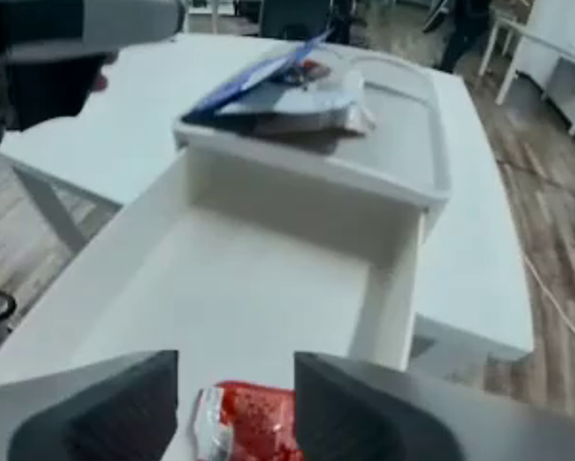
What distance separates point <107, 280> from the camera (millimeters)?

161 millimeters.

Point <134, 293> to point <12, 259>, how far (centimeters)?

136.7 centimeters.

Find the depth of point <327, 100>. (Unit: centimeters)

18.4 centimeters.

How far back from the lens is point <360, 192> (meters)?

0.206 meters.

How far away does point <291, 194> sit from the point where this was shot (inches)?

9.0 inches.

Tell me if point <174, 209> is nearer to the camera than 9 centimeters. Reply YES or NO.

NO.

